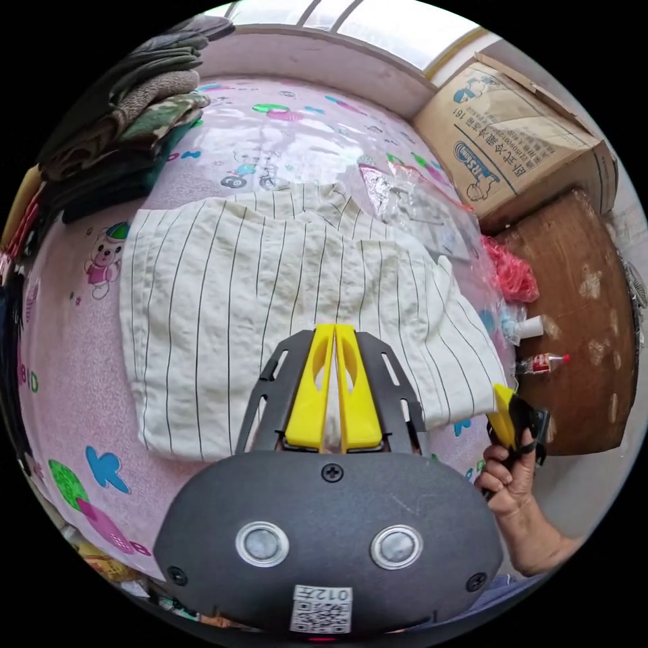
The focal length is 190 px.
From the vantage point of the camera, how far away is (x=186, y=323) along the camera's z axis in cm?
15.0

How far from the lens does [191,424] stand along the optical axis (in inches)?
5.28

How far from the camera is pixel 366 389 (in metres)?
0.08

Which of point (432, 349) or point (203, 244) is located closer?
point (203, 244)

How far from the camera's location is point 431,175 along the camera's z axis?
54.3 cm

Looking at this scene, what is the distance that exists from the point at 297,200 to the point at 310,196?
0.092 feet

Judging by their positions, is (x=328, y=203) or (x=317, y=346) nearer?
(x=317, y=346)

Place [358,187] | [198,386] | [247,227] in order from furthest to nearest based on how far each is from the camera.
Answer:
[358,187]
[247,227]
[198,386]

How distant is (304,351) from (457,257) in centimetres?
54.0

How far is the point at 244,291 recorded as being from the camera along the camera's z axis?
0.18m

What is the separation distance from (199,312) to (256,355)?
7.1cm

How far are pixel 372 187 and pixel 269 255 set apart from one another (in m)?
0.32

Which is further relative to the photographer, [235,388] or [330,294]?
[330,294]

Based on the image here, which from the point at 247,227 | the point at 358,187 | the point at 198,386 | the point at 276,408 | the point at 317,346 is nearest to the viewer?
the point at 276,408

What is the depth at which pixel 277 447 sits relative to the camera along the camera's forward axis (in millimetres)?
60

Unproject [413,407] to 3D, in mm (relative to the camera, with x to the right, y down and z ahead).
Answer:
(37, 32, 71)

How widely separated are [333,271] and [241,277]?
0.376 feet

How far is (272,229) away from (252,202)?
0.06m

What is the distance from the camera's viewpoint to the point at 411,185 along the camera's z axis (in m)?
0.39

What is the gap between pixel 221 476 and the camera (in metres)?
0.04

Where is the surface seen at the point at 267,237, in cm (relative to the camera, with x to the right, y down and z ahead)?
(-7.3, -11.5, 21.4)

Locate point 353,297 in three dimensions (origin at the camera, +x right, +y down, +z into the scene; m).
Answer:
(0.035, -0.043, 0.243)

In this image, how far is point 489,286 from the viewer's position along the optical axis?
49.2cm
